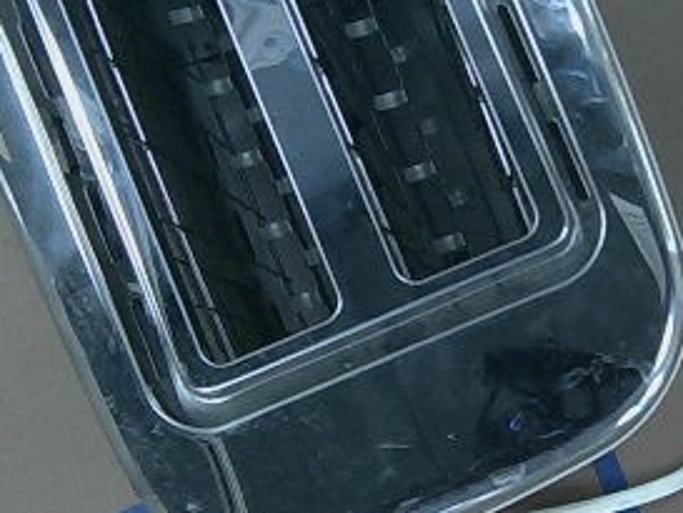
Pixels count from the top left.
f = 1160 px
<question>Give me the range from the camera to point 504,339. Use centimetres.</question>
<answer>28</answer>
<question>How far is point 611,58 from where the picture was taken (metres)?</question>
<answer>0.29</answer>
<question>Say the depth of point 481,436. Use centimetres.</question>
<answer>28</answer>
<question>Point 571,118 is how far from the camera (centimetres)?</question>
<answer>28</answer>
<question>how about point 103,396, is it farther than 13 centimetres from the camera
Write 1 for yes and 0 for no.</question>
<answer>1</answer>
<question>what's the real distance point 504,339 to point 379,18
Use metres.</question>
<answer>0.15</answer>
